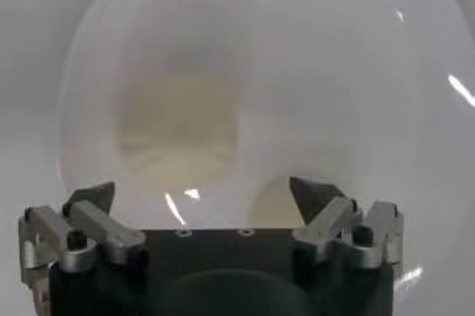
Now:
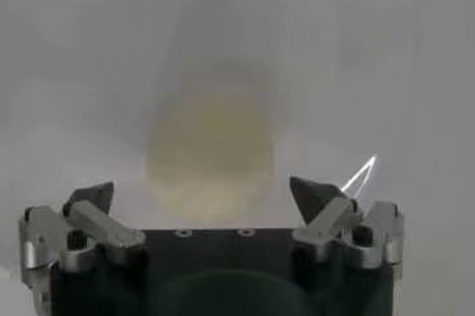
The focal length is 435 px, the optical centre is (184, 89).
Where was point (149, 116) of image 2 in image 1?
[253, 193]
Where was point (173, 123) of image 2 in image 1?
[272, 199]
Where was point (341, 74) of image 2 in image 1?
[417, 162]
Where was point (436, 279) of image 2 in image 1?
out of view
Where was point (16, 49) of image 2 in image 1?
[157, 139]
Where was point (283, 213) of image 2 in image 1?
hidden
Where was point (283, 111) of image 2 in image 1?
[364, 192]
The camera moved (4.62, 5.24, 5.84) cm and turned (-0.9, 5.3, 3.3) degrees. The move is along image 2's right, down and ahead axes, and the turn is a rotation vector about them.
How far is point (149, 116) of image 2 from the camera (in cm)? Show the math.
Match in image 1: (253, 193)
Lens distortion: small
Corrected for the turn = (253, 193) rotated by (0.9, -5.3, -3.3) degrees = (218, 182)
Shift in x = 218 - 149 = 69 px
Pixels from centre = 218 - 184 = 34 px
Depth = (focal length * move right - pixels from centre * move ahead) / shift = (435 * 4.62 - 34 * 5.84) / 69 = (2009.7 - 198.56) / 69 = 1811.14 / 69 = 26.2 cm
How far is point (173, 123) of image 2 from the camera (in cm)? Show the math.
Match in image 1: (272, 199)
Lens distortion: small
Corrected for the turn = (272, 199) rotated by (0.9, -5.3, -3.3) degrees = (236, 186)
Shift in x = 236 - 173 = 63 px
Pixels from centre = 236 - 184 = 52 px
Depth = (focal length * move right - pixels from centre * move ahead) / shift = (435 * 4.62 - 52 * 5.84) / 63 = (2009.7 - 303.68) / 63 = 1706.02 / 63 = 27.1 cm
